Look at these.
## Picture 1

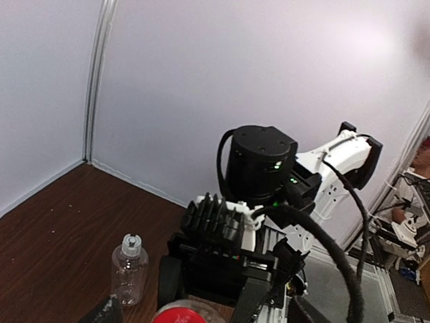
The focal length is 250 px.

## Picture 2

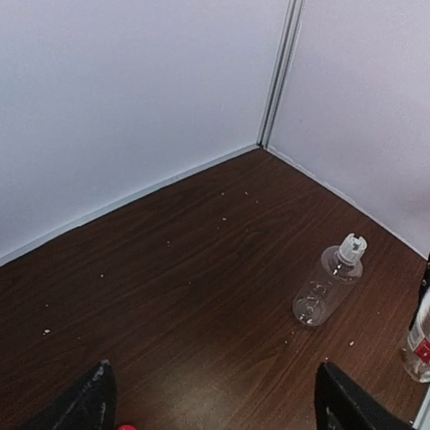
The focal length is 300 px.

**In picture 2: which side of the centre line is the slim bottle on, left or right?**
Right.

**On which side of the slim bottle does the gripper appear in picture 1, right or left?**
Right.

